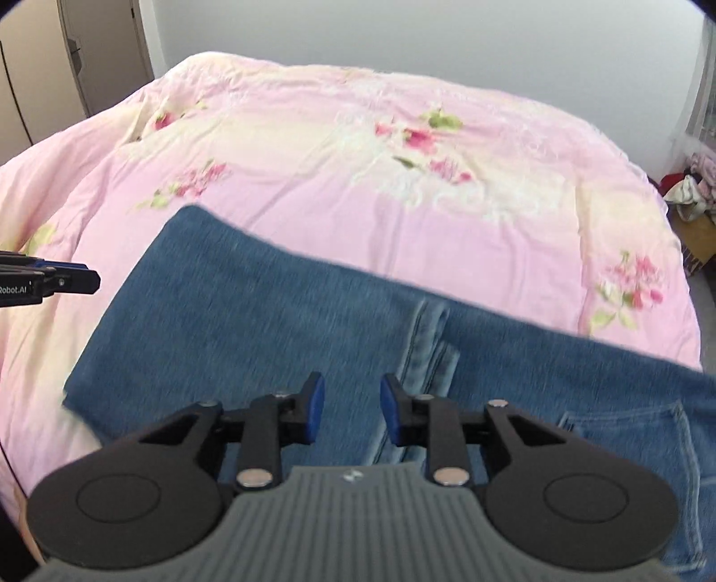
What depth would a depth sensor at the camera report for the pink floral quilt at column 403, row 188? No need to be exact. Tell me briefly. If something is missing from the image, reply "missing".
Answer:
Roughly 14 in from the viewpoint.
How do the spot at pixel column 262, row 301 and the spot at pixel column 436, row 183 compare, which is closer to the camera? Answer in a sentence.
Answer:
It's the spot at pixel column 262, row 301.
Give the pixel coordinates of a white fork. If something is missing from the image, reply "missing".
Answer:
missing
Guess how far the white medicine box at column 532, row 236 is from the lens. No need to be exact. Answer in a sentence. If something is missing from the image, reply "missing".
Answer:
missing
